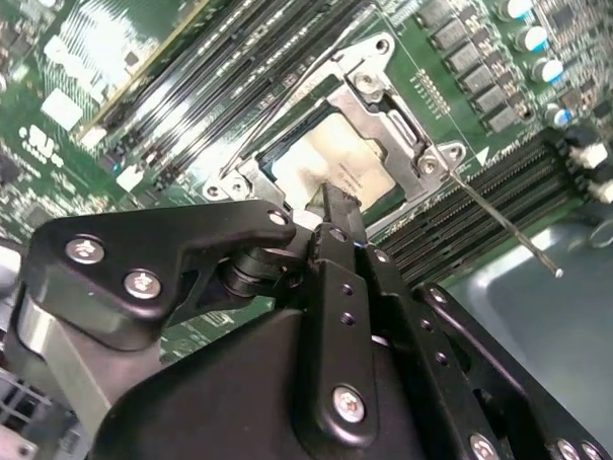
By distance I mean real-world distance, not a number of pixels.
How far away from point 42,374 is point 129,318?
2.8cm

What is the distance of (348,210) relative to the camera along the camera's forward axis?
15.1 centimetres

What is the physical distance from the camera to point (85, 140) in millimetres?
152

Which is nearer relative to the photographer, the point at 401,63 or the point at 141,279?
the point at 141,279

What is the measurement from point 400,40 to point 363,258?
0.091 meters

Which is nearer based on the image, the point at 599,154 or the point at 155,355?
the point at 155,355

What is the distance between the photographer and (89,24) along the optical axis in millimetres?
152

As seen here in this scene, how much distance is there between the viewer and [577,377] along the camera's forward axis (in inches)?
5.82

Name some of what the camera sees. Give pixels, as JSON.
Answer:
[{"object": "thin metal lever", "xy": [525, 241]}]

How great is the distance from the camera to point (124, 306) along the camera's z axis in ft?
0.211

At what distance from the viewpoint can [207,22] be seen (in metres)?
0.150

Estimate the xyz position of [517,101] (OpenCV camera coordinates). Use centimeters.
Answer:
(8.9, -5.4, 16.8)

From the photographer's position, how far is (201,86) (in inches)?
6.36

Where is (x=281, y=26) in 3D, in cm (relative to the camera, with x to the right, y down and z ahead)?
(-1.0, -7.7, 15.2)

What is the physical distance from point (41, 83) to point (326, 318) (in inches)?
6.29

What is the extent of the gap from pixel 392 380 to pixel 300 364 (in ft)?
0.075

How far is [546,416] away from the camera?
8.6 cm

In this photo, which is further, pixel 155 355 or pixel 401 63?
pixel 401 63
